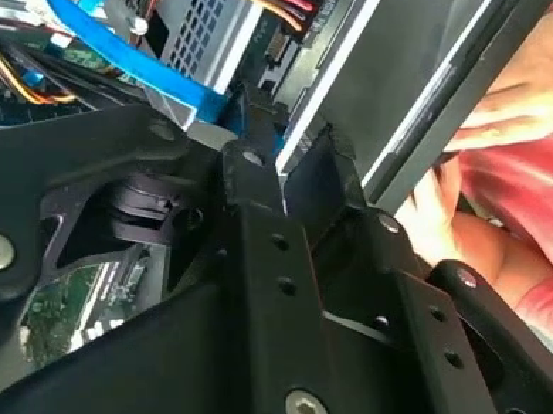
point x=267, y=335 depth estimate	2.8 in
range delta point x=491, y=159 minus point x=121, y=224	25.2 in
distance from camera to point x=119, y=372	2.6 in
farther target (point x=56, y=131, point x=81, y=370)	Point x=56, y=131
